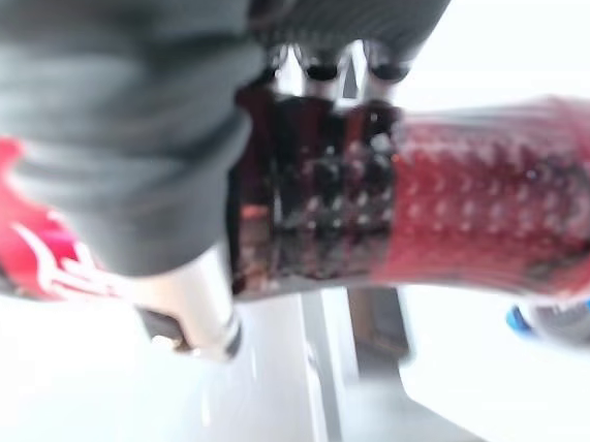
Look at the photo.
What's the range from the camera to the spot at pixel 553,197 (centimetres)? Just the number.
9.3
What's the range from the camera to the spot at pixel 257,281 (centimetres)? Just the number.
8.7
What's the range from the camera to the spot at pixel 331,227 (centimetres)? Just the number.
8.8
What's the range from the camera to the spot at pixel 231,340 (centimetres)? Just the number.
9.2
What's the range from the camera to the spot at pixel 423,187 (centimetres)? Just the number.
8.6
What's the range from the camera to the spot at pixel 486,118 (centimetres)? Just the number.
9.5
